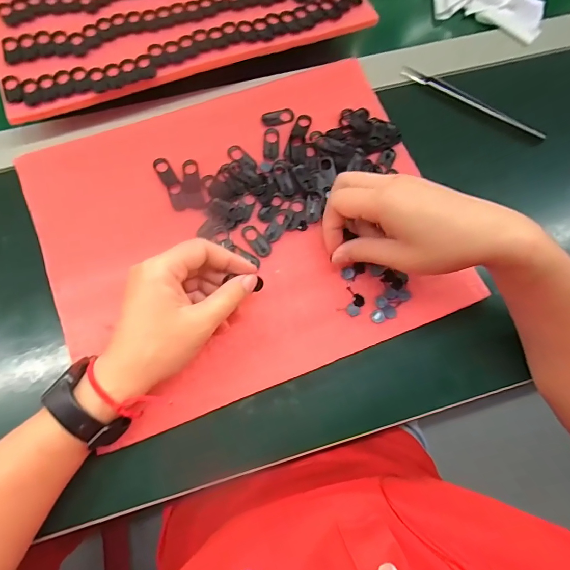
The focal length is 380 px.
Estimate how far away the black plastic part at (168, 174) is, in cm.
34.2
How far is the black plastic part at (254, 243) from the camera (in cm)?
32.9
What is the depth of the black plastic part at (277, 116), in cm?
36.3
